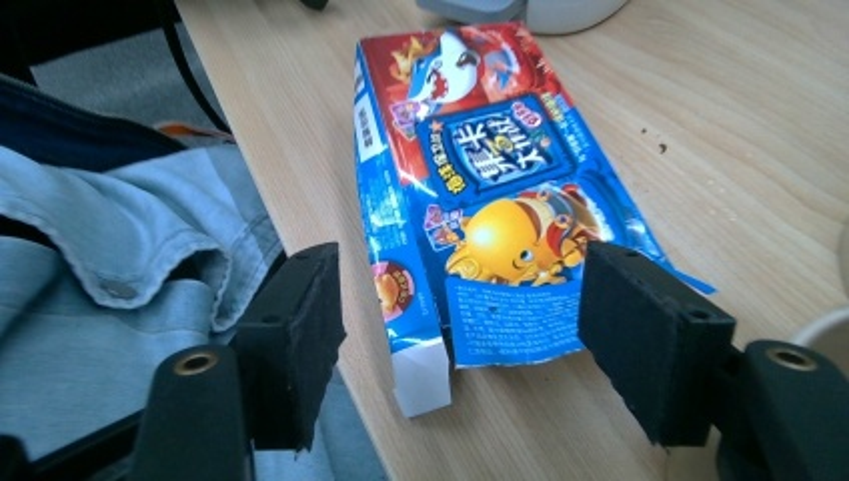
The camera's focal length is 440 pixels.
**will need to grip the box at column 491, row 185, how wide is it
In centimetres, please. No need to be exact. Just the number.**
11

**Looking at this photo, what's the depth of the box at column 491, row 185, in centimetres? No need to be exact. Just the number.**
19

